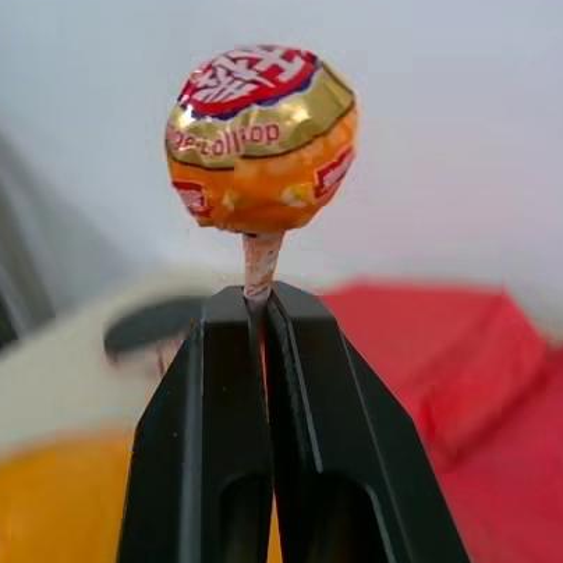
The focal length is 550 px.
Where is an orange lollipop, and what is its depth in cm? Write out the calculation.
Location: (264, 120)
Endpoints: (203, 224), (314, 54)
Span in the image = sqrt((314 - 203)^2 + (224 - 54)^2) = 203 px
Actual span ≈ 3.1 cm
Distance from the camera = focal length * actual span / span in the image = 550 * 3.1 / 203 = 8.4 cm
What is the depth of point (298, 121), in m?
0.079
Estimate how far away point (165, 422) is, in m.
0.065
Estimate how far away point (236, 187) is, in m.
0.080
